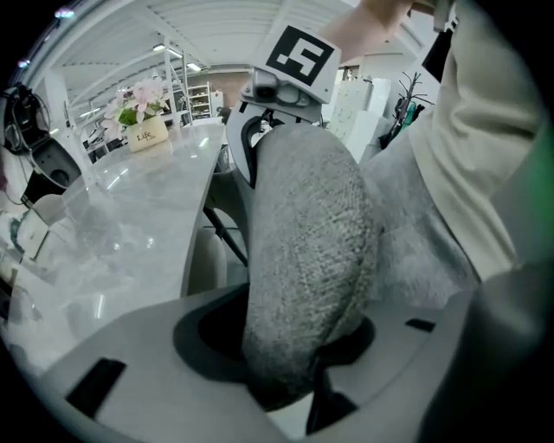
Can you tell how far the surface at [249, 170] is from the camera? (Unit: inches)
Close to 6.7 inches.
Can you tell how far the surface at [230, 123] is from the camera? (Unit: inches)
Close to 5.8 inches.
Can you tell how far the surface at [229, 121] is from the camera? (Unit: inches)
Close to 5.8 inches.
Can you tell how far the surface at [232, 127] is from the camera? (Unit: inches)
Close to 5.9 inches.
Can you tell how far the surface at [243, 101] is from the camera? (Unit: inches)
Close to 5.6 inches.
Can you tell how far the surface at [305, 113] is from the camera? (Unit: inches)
Close to 5.9 inches.
